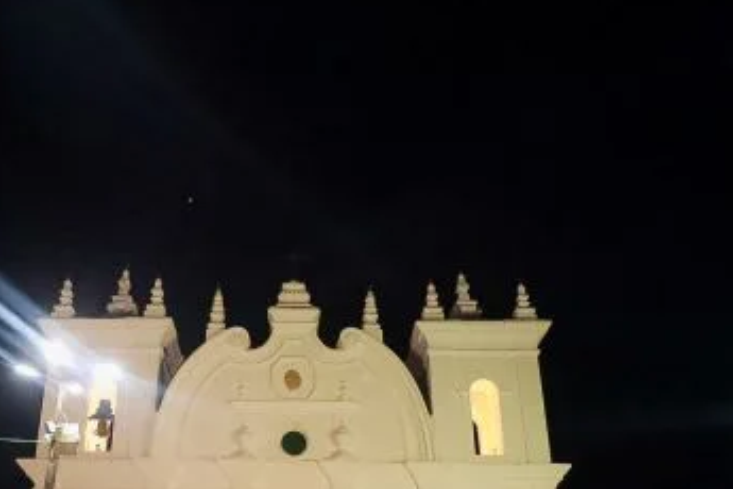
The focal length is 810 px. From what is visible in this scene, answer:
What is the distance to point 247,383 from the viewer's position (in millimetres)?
28857

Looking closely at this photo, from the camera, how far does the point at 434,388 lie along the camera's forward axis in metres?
29.3

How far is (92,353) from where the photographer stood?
28.5 metres

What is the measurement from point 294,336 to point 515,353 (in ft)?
26.7

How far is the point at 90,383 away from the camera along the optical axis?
92.2ft

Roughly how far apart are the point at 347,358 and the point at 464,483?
244 inches

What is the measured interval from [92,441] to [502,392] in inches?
583

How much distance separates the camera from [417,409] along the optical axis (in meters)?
28.8

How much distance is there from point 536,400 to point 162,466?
525 inches

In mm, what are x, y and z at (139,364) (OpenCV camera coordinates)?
(-8266, 4447, 28463)

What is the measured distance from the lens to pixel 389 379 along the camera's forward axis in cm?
2933

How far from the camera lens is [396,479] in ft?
88.3

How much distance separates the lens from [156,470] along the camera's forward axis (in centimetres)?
2590

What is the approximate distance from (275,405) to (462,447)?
22.0ft

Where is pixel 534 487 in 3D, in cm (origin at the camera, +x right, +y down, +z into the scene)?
(558, 832, 2711)

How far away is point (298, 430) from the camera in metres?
28.1

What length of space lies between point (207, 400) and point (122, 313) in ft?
16.3

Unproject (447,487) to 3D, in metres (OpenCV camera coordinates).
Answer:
(2.68, 8.32, 26.88)
